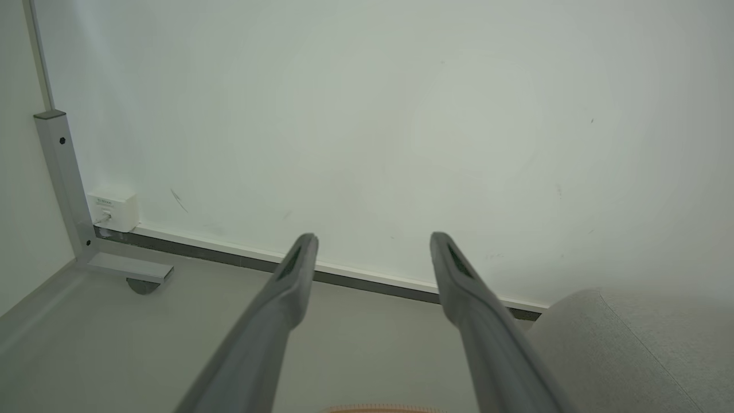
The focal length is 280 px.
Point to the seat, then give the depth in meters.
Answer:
(624, 350), 0.430 meters

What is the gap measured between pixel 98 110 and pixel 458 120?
76.5cm

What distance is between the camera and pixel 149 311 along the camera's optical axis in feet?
1.946

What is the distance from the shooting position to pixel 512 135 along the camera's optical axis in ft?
1.969

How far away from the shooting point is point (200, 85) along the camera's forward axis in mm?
548

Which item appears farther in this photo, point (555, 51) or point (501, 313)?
point (555, 51)

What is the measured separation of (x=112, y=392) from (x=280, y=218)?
17.56 inches

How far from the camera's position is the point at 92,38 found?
50.2 centimetres

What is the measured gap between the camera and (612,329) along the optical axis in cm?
46.1

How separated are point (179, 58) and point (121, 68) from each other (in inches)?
4.97

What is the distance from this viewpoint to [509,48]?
1.700 ft

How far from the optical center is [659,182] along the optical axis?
0.651 metres

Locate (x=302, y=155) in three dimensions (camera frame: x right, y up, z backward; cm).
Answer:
(-14.5, 14.0, -61.9)

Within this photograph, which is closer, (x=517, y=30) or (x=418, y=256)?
(x=517, y=30)

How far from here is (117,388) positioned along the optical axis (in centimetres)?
46.1

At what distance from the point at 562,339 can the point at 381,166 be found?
0.505m

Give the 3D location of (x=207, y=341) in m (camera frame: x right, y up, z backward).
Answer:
(-0.337, -0.258, -0.579)
